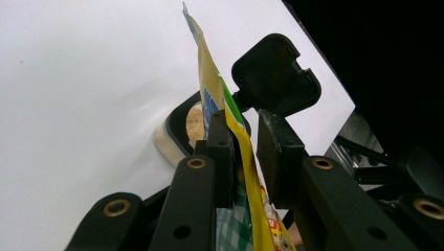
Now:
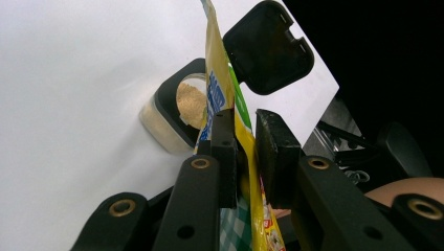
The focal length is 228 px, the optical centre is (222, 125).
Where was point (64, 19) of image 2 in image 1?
[88, 47]
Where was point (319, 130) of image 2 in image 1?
[338, 145]
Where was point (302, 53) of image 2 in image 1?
[309, 83]
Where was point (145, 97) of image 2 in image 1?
[158, 120]
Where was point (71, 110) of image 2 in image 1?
[90, 131]
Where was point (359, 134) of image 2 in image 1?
[381, 151]
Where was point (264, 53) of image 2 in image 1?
[272, 82]
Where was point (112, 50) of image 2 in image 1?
[130, 74]
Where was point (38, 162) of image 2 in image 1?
[57, 180]
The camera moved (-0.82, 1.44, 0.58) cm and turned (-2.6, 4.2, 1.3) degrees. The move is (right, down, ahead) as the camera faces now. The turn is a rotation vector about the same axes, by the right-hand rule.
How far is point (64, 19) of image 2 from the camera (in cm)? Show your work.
In image 1: (88, 47)
Lens distortion: small
With the camera's turn undone = (88, 47) rotated by (2.6, -4.2, -1.3) degrees = (60, 35)
Disparity in y = 35 - 19 = 16 px
Pixels from centre = 35 - 125 = -90 px
Depth = (focal length * move down - pixels from centre * move ahead) / disparity = (228 * 1.44 - (-90) * 0.58) / 16 = (328.32 - (-52.2)) / 16 = 380.52 / 16 = 23.8 cm
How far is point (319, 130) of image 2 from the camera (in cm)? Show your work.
In image 1: (338, 145)
Lens distortion: small
With the camera's turn undone = (338, 145) rotated by (2.6, -4.2, -1.3) degrees = (318, 132)
Disparity in y = 132 - 130 = 2 px, too small to triangulate
Estimated depth ≈ 146.1 cm
